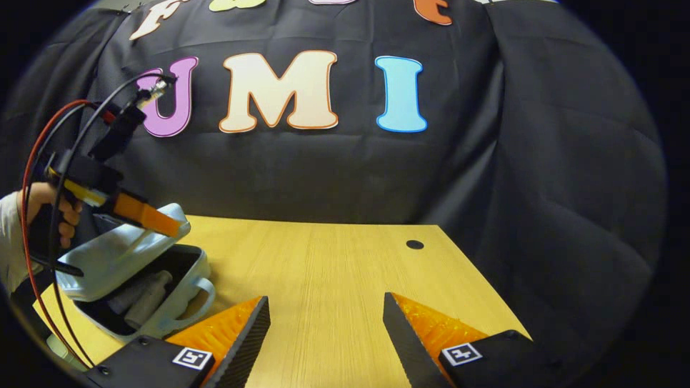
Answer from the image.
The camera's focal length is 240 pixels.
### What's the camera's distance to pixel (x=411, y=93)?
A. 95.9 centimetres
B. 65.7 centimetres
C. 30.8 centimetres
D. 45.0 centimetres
B.

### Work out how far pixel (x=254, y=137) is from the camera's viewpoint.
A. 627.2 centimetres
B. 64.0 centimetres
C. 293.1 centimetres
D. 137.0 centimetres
B.

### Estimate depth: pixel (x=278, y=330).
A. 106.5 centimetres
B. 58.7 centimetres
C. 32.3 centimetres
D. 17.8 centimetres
C.

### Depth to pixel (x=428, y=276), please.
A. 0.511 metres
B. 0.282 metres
A.

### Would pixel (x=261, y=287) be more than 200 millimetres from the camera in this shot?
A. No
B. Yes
B.

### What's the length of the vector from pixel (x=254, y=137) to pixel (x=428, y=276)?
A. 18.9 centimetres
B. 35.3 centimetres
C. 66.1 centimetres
C.

